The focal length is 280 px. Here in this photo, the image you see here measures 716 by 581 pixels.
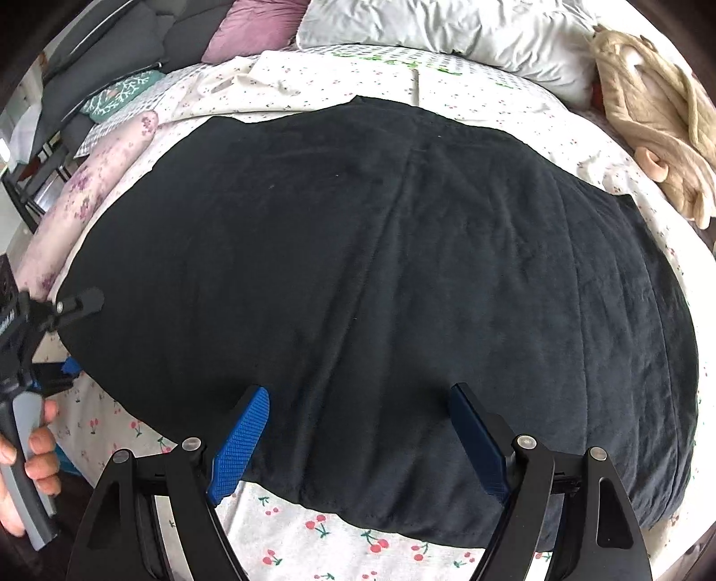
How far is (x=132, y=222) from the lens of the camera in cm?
15.9

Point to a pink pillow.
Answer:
(254, 27)

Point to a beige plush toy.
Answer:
(658,116)

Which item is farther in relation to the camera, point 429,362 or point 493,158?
point 493,158

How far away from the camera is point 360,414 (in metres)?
0.111

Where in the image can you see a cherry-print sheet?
[322,532]

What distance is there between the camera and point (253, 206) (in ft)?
0.523

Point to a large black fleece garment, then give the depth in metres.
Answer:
(381, 277), 0.136 metres

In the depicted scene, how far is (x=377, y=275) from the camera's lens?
0.137 m

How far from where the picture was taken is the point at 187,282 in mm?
137

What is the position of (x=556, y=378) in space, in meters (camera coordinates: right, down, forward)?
(0.100, 0.036, 0.115)

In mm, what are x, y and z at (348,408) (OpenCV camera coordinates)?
(-6, 42, 112)

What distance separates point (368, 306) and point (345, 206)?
2.59 inches

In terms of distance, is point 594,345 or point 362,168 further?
point 362,168

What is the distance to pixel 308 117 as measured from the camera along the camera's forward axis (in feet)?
0.651

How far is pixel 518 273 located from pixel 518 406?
7.5cm

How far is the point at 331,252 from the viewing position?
142 millimetres

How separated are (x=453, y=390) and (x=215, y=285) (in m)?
0.130

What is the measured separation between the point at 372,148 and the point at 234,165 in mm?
106

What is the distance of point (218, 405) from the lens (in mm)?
113

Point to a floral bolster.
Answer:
(90, 196)
